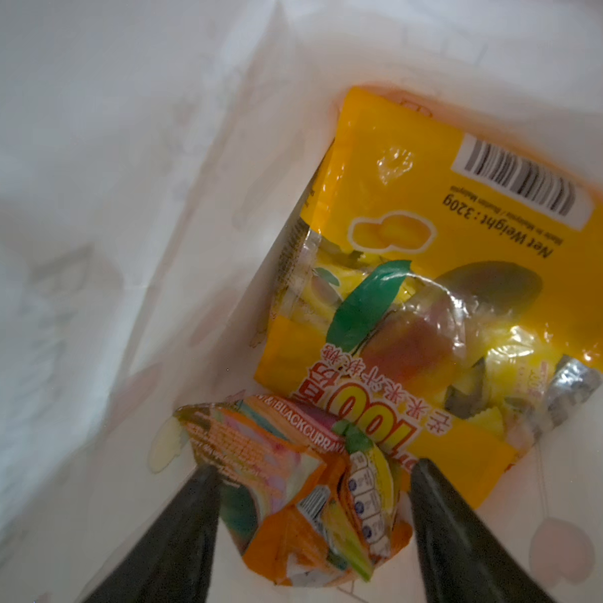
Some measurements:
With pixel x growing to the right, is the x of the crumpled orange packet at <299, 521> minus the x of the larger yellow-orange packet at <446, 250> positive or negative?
negative

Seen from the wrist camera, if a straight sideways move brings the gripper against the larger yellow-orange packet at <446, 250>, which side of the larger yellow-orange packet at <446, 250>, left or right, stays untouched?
right

